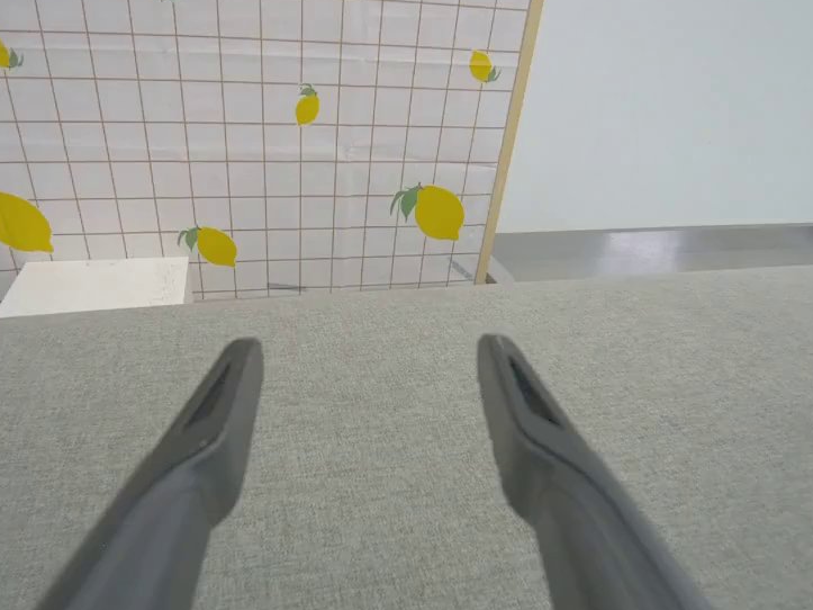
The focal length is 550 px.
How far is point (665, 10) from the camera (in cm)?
91.6
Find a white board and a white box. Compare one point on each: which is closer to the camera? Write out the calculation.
White board: pixel (756, 78), depth ≈ 102.0 cm
White box: pixel (98, 286), depth ≈ 72.3 cm
Comparison: 72.3 < 102.0
Answer: white box
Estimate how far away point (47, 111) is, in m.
0.656
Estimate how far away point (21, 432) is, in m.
0.207
